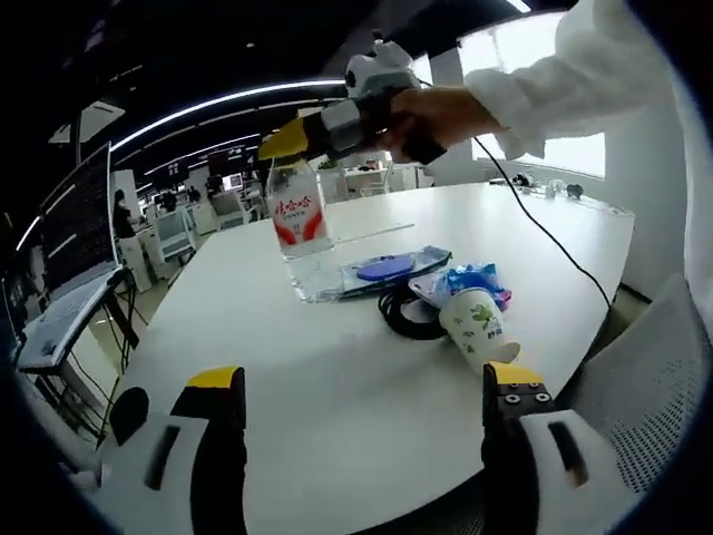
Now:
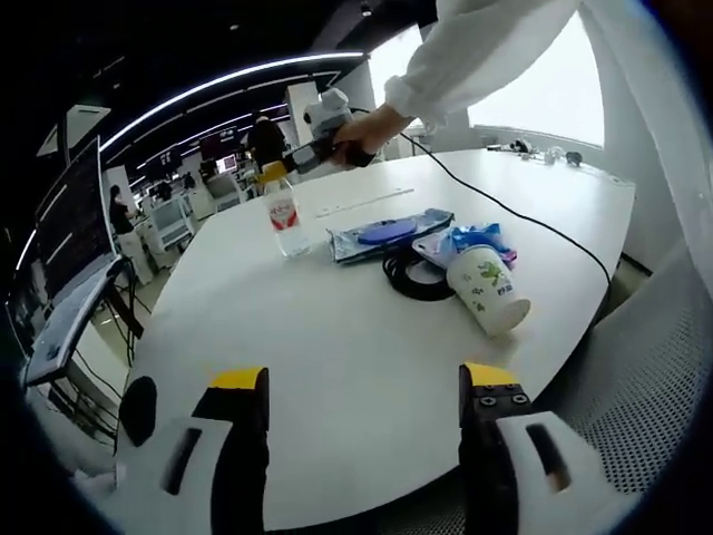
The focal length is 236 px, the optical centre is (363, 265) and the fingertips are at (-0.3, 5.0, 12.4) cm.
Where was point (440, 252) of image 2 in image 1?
[435, 292]
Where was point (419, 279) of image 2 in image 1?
[413, 318]
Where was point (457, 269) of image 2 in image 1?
[450, 310]
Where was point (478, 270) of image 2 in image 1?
[470, 313]
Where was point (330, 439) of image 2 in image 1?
[317, 467]
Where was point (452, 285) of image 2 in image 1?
[445, 326]
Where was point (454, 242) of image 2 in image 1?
[449, 283]
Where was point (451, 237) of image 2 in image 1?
[447, 278]
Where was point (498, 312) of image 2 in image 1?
[487, 355]
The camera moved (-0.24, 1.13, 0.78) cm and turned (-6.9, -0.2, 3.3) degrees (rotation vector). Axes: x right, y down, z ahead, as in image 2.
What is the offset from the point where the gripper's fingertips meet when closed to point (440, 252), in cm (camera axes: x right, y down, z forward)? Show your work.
Match in image 1: (435, 292)
Lens distortion: small
With the camera's turn undone = (435, 292) rotated by (6.9, 0.2, -3.3) degrees = (436, 259)
Disparity in y = 259 - 252 = 7 px, too small to triangulate
Depth ≈ 28.3 cm
Right of the camera ≈ 9.6 cm
Down from the camera ≈ -1.6 cm
From the fingertips = (right, down, depth) - fingertips = (9.6, -1.6, 28.3) - (-0.3, 5.0, 12.4) = (9.9, -6.6, 15.9) cm
If I closed now, would that point be between the fingertips? no
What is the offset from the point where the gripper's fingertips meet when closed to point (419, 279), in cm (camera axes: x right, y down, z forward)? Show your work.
Match in image 1: (413, 318)
Lens distortion: small
With the camera's turn undone = (413, 318) rotated by (6.9, 0.2, -3.3) degrees = (415, 286)
Disparity in y = 286 - 279 = 7 px, too small to triangulate
Depth ≈ 31.1 cm
Right of the camera = (x - centre x) × depth / focal length = (419 - 363) × 31.1 / 236 = 7.4 cm
Down from the camera = (y - centre y) × depth / focal length = (279 - 265) × 31.1 / 236 = 1.8 cm
From the fingertips = (right, down, depth) - fingertips = (7.4, 1.8, 31.1) - (-0.3, 5.0, 12.4) = (7.7, -3.2, 18.7) cm
If I closed now, would that point be between the fingertips? no
